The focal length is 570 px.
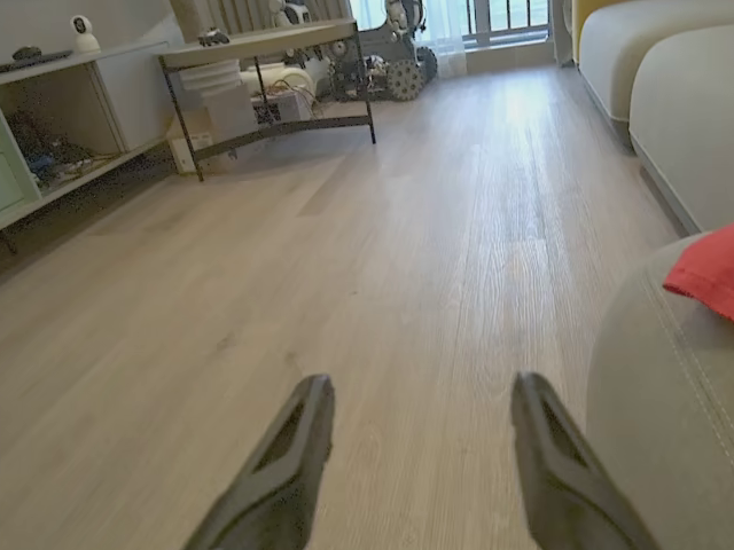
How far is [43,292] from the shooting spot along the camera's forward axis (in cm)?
162.0

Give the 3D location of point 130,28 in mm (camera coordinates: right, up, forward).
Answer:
(-1093, 1146, 2782)

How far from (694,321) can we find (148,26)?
308.0 cm

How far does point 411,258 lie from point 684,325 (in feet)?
3.289

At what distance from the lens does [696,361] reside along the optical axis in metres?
0.333

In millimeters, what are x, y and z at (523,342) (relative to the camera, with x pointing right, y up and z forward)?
(270, -116, 962)

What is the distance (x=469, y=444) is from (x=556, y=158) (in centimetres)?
129.9

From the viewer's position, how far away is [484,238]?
4.514ft

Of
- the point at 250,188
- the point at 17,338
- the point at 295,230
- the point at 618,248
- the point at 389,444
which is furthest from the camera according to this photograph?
the point at 250,188

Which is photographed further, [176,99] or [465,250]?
[176,99]

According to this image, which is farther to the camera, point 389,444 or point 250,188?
point 250,188

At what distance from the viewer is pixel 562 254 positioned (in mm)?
1219

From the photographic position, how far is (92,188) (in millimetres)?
2607

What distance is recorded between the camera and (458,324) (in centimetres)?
105.2

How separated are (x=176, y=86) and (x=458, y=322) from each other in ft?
5.524

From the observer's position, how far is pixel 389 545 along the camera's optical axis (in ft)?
2.156

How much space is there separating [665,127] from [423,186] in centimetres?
77.6

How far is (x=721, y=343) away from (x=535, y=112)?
7.450 ft

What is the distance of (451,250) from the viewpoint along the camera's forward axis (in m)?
1.352

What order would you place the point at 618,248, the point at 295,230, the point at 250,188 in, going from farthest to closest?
the point at 250,188, the point at 295,230, the point at 618,248

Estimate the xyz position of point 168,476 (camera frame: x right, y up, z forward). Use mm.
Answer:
(-290, -296, 850)

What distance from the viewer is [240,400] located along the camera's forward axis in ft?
3.217

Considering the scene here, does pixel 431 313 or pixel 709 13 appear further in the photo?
pixel 709 13
